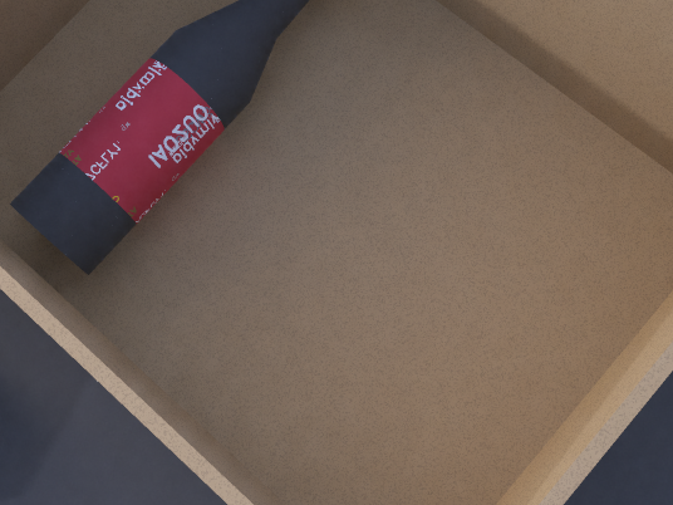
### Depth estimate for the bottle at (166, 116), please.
About 56.4 cm.

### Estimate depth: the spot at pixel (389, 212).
Its depth is about 60.5 cm.

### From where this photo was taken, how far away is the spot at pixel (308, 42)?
Estimated at 63.5 cm.

